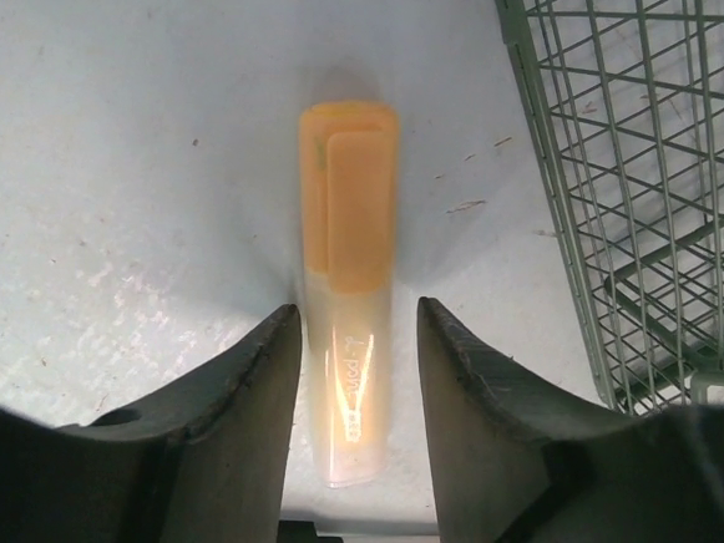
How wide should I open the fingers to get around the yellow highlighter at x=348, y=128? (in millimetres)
22 mm

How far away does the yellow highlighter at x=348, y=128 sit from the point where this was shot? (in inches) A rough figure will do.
5 in

